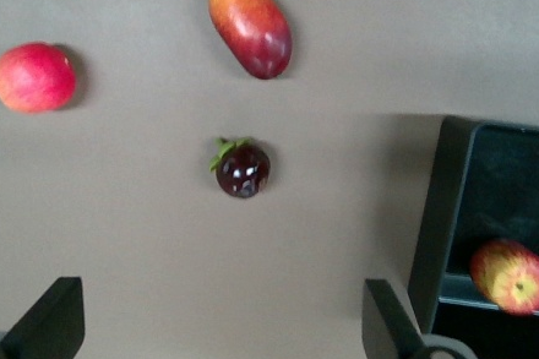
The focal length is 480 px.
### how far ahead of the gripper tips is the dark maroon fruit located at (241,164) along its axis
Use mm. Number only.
330

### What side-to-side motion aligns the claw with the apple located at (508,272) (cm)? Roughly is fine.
right 27

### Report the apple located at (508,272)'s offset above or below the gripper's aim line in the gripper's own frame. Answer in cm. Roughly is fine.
down 12

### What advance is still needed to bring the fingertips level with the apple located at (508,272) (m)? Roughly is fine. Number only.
0.31

